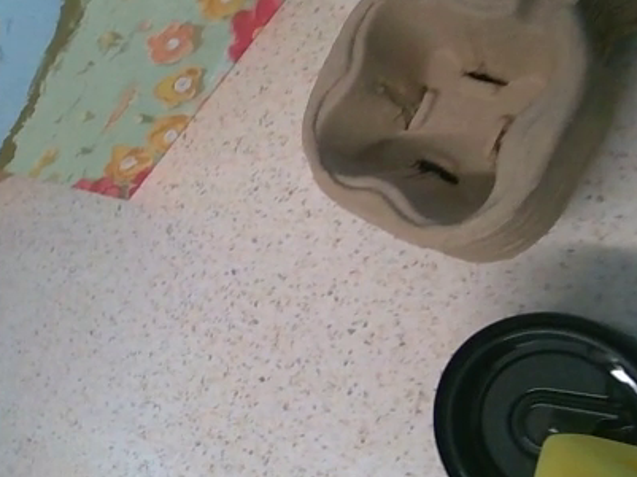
To line up with the black lid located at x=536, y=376, the gripper must shift right.
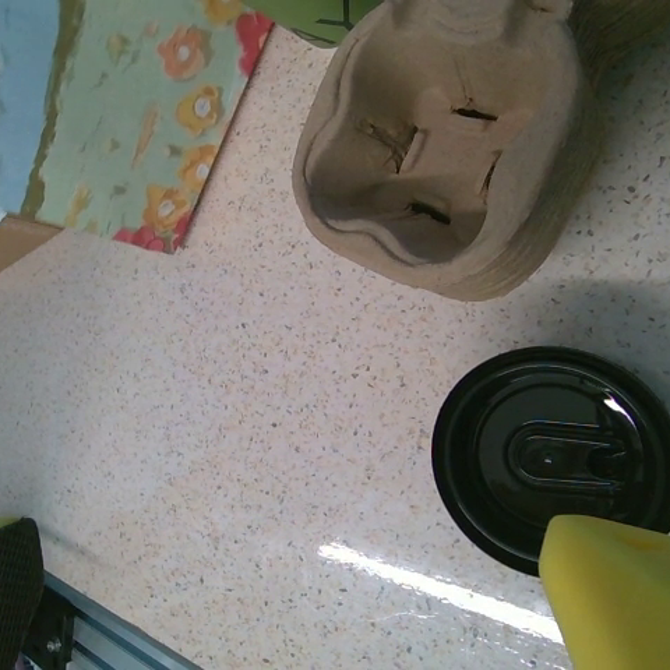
To line up with the black lid, the gripper must shift right.
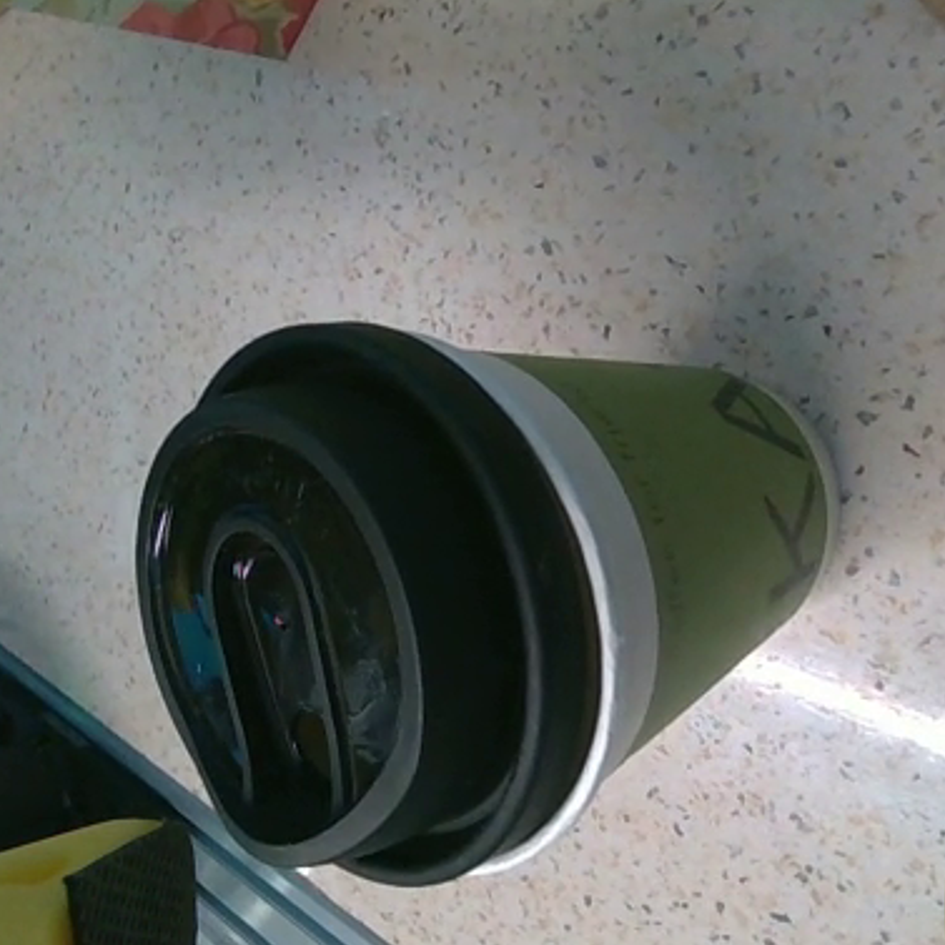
To line up with the black lid located at x=347, y=492, the gripper must shift left.
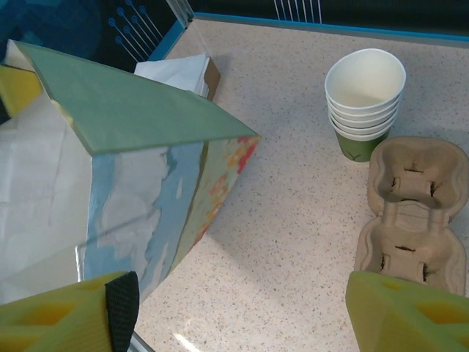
To line up with the green cup, the gripper must shift right.
